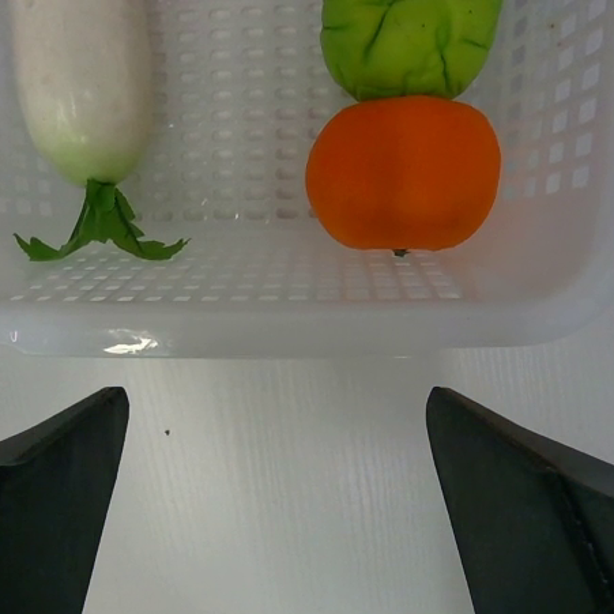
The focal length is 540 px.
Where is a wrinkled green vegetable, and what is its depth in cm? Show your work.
Location: (411, 42)
Edge pixels: (321, 50), (489, 50)
Apparent size = 489 − 321 = 168 px
Actual size ≈ 6.2 cm
Distance from the camera = focal length × actual size / apparent size = 540 × 6.2 / 168 = 19.9 cm
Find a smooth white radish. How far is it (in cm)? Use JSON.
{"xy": [82, 81], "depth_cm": 21.1}
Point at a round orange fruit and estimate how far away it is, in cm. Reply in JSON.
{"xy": [403, 172], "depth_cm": 19.2}
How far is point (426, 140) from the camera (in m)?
0.189
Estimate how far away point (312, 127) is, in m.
0.257
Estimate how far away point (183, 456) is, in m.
0.290
